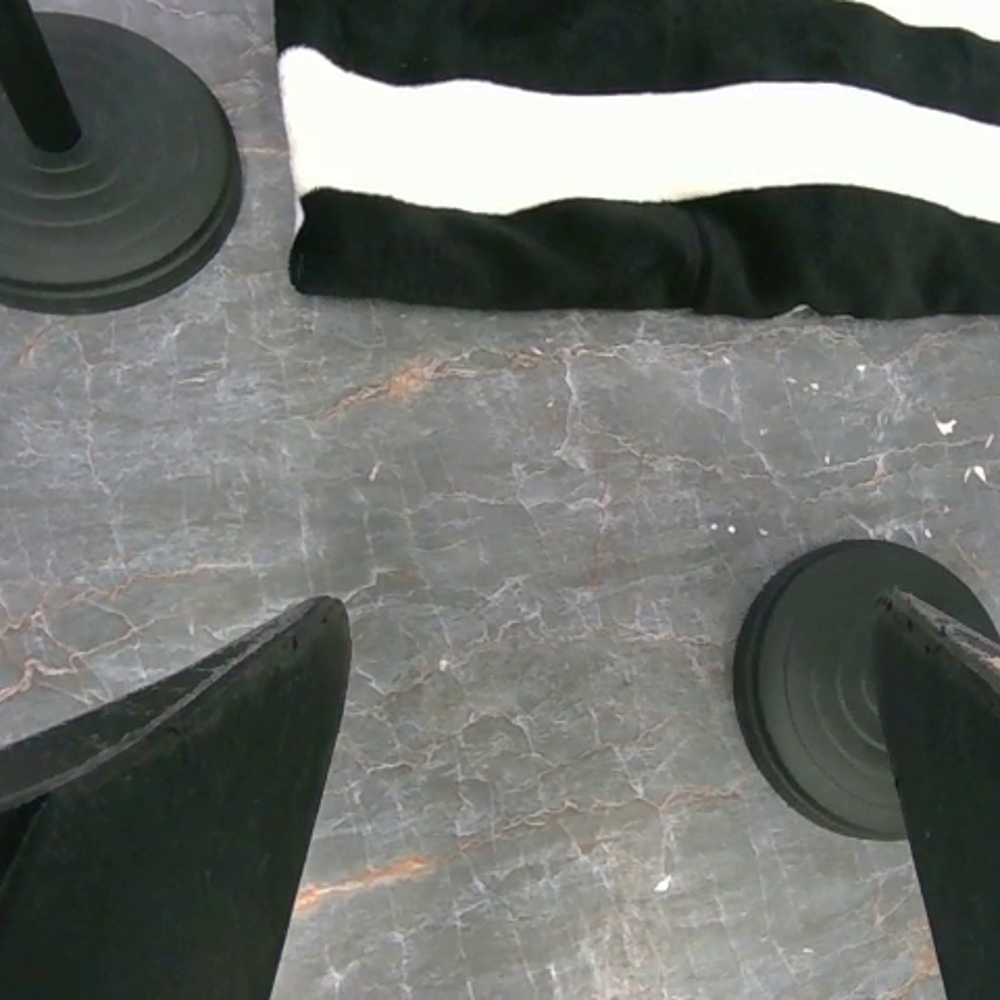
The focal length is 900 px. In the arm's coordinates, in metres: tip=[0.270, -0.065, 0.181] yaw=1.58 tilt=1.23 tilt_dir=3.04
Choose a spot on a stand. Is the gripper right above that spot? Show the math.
Stand: at (55, 167)
Where the gripper would land: (472, 715)
Offset right in the picture ≈ -0.148 m
Offset up in the picture ≈ 0.171 m
Picture right, in the arm's axes = (cos(yaw), sin(yaw)) = (cos(1.58), sin(1.58)) = (-0.009, 1.000)
Picture up, in the arm's axes = (-sin(yaw), cos(yaw)) = (-1.000, -0.009)
Move = offset right * picture right + offset up * picture up = -0.148 * (-0.009, 1.000) + 0.171 * (-1.000, -0.009) = (-0.170, -0.150) m
Goal = tip + move = (0.270, -0.065) + (-0.170, -0.150) = (0.100, -0.215) m
Distance to move = sqrt((-0.170)^2 + (-0.150)^2) = 0.227 m
Lined up (within 0.02 m)? 0.227 >= 0.02, so no
